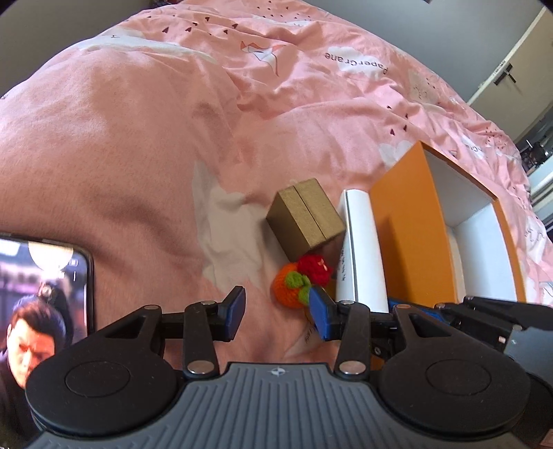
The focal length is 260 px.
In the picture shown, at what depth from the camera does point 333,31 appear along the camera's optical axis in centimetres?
52.9

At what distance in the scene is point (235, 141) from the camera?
0.961ft

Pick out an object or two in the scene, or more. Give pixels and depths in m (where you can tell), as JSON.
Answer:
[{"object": "smartphone", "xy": [41, 276]}, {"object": "gold cardboard box", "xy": [306, 217], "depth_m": 0.225}, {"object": "wrinkled pink duvet", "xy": [138, 138], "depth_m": 0.138}, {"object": "crocheted orange fruit", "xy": [289, 288], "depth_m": 0.220}]

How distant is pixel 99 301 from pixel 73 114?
11.1 cm

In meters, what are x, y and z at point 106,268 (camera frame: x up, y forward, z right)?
(-0.018, 0.105, -0.083)

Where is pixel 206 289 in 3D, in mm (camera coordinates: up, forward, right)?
(-45, 190, -54)

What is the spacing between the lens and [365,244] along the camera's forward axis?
214 millimetres

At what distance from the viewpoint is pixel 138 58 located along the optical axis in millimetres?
165

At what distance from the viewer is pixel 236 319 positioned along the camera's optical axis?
118mm

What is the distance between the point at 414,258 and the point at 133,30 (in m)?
0.489

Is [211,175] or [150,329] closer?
[150,329]

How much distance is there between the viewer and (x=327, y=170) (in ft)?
1.055

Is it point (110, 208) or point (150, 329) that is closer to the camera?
point (150, 329)

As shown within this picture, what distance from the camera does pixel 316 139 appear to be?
330 millimetres

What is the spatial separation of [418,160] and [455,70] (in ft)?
6.648

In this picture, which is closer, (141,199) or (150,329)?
(150,329)

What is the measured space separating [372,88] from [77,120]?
0.622 meters

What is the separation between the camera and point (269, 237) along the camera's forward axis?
262 mm
